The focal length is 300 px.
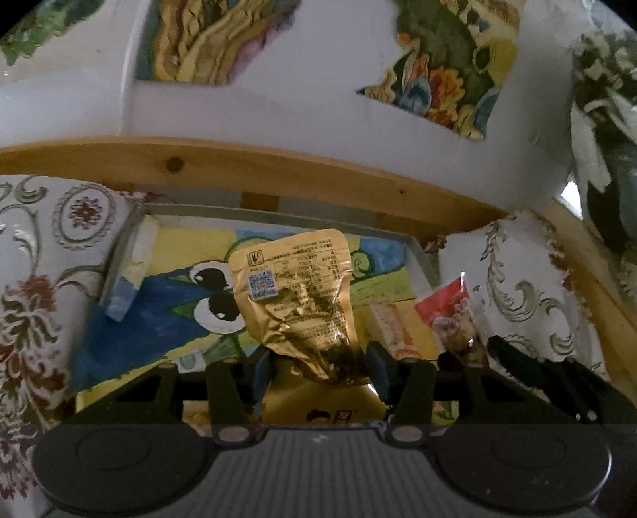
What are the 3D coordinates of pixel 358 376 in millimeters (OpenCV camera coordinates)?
(18, 49, 139)

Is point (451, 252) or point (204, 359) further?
point (451, 252)

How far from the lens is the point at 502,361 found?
0.610ft

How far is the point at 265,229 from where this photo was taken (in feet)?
1.113

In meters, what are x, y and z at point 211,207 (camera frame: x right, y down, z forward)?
(-0.124, -0.078, 0.310)

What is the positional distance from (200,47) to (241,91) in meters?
0.083

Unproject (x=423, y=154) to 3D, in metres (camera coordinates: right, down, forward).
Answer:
(0.161, -0.192, 0.417)

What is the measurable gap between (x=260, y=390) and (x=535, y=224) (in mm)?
431

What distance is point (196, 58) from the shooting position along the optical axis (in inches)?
10.30

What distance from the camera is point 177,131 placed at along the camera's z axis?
316 mm

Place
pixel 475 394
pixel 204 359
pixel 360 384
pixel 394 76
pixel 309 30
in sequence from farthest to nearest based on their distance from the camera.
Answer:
pixel 394 76 → pixel 309 30 → pixel 204 359 → pixel 360 384 → pixel 475 394

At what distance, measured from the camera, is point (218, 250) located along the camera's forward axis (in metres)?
0.312

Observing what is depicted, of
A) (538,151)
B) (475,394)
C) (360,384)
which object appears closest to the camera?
(475,394)

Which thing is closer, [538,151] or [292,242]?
[292,242]

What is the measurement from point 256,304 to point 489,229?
355 millimetres

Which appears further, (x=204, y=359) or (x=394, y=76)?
(x=394, y=76)

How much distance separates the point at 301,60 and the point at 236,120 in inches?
4.51

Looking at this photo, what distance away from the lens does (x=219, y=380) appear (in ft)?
0.284

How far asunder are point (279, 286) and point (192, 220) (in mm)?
222

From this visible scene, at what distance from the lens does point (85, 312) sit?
18.9cm

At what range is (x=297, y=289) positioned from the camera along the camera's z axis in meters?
0.143

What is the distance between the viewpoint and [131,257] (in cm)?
25.3

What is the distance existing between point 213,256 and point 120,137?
0.188 meters
